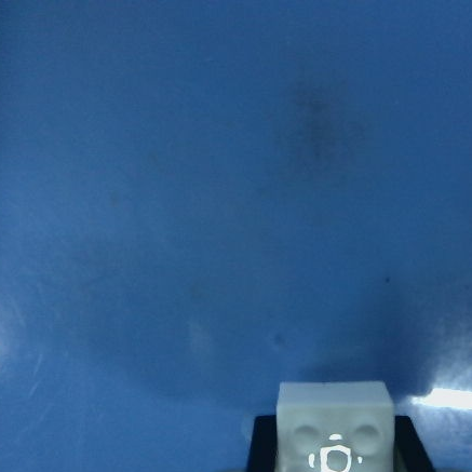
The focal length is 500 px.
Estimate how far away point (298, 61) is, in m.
0.143
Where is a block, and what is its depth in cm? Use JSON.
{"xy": [335, 427], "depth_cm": 13.7}
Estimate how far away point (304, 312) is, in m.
0.153
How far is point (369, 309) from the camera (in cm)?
15.3
